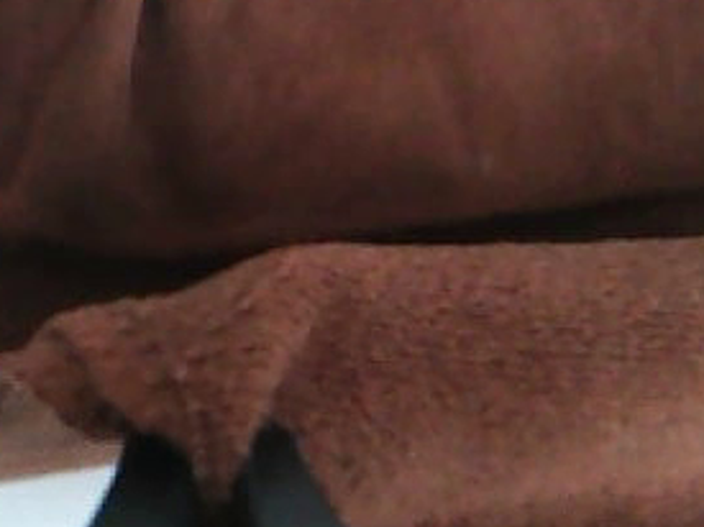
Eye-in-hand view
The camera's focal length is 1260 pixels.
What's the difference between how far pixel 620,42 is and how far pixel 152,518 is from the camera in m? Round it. 0.15
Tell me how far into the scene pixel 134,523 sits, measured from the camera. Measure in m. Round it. 0.10
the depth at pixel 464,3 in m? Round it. 0.23
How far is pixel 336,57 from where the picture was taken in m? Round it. 0.22
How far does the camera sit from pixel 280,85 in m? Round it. 0.21
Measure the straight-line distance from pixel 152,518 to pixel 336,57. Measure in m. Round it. 0.14
